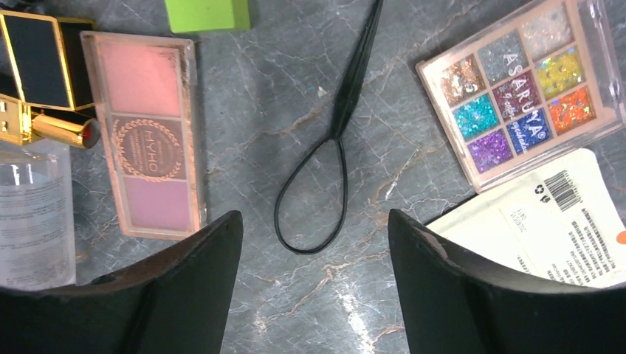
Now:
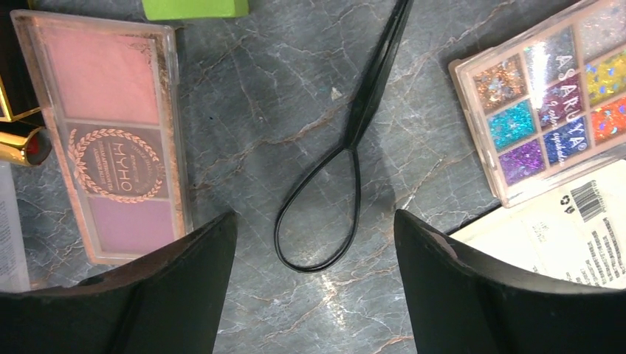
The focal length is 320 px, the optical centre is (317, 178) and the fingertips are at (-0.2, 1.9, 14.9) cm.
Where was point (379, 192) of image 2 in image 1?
[364, 179]
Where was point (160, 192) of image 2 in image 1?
[179, 173]
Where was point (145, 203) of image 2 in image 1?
[167, 182]
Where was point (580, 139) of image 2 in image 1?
[538, 128]
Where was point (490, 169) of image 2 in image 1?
[461, 158]
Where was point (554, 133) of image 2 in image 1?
[513, 123]
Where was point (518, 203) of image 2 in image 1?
[489, 188]
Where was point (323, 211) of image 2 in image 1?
[316, 195]
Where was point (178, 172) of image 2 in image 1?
[194, 157]
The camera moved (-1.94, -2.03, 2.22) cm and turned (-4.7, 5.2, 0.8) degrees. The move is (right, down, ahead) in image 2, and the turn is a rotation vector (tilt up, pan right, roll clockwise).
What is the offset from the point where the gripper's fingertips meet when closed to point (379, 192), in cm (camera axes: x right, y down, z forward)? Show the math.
Match in image 1: (364, 179)
Lens distortion: small
Corrected for the turn = (364, 179) rotated by (4.7, -5.2, -0.8) degrees = (335, 152)
Disparity in x = 335 - 379 = -44 px
Pixels from centre = 335 - 317 = 18 px
Depth = (focal length × move right - pixels from centre × move ahead) / disparity = (320 × (-1.94) - 18 × 2.22) / (-44) = (-620.8 - 39.96) / (-44) = -660.76 / (-44) = 15.0 cm
Right of the camera = (x - centre x) × depth / focal length = (379 - 317) × 15.0 / 320 = 2.9 cm
Down from the camera = (y - centre y) × depth / focal length = (192 - 178) × 15.0 / 320 = 0.7 cm
From the fingertips = (right, down, depth) - fingertips = (2.9, 0.7, 15.0) - (-0.2, 1.9, 14.9) = (3.1, -1.2, 0.1) cm
If I closed now, would that point be between the fingertips? maybe
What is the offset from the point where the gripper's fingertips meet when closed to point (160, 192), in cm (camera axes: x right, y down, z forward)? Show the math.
Match in image 1: (179, 173)
Lens distortion: small
Corrected for the turn = (179, 173) rotated by (4.7, -5.2, -0.8) degrees = (142, 148)
Disparity in y = 148 - 192 = -44 px
Pixels from centre = 148 - 178 = -30 px
Depth = (focal length × move down - pixels from centre × move ahead) / disparity = (320 × (-2.03) - (-30) × 2.22) / (-44) = (-649.6 - (-66.6)) / (-44) = -583 / (-44) = 13.2 cm
Right of the camera = (x - centre x) × depth / focal length = (160 - 317) × 13.2 / 320 = -6.5 cm
Down from the camera = (y - centre y) × depth / focal length = (192 - 178) × 13.2 / 320 = 0.6 cm
From the fingertips = (right, down, depth) - fingertips = (-6.5, 0.6, 13.2) - (-0.2, 1.9, 14.9) = (-6.3, -1.3, -1.7) cm
If I closed now, would that point be between the fingertips? no
